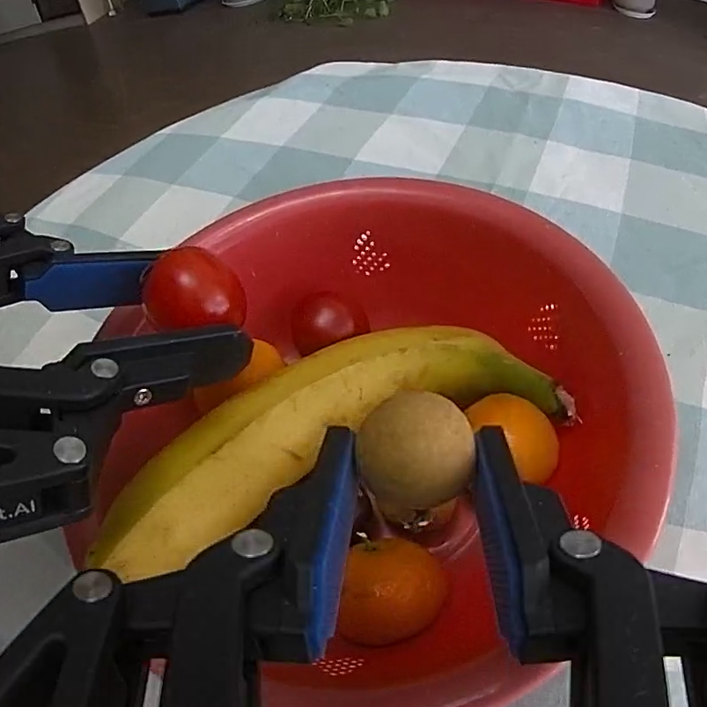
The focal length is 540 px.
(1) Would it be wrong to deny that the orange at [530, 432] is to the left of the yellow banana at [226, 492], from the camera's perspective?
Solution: no
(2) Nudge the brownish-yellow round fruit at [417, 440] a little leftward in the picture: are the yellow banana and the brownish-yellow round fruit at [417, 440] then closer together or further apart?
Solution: closer together
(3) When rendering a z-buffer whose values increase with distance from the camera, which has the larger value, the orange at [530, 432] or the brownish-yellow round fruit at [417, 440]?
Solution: the orange
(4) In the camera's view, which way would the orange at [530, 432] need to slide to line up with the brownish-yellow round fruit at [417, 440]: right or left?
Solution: left
